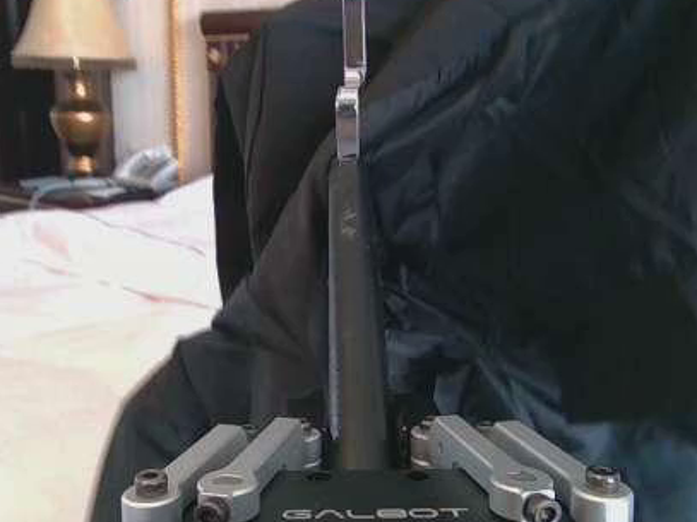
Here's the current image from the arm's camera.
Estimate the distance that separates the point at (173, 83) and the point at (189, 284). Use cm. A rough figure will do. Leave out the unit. 155
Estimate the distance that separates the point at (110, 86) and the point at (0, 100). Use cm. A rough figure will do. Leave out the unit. 106
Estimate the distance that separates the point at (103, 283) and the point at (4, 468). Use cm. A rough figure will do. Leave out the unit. 65
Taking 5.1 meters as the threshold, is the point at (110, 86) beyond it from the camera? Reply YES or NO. NO.
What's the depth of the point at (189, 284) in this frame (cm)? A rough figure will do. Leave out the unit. 119
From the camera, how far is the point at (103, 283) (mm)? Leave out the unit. 1288
